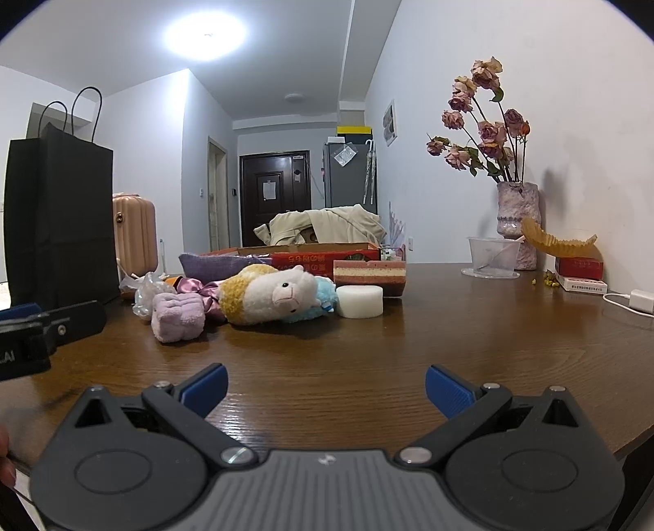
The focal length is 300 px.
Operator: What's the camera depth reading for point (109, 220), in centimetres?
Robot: About 51 centimetres.
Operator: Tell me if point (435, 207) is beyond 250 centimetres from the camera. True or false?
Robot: False.
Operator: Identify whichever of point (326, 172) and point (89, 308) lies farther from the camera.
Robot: Point (326, 172).
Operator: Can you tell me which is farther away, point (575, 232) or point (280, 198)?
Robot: Point (280, 198).
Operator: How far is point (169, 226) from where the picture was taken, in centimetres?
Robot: About 274 centimetres.
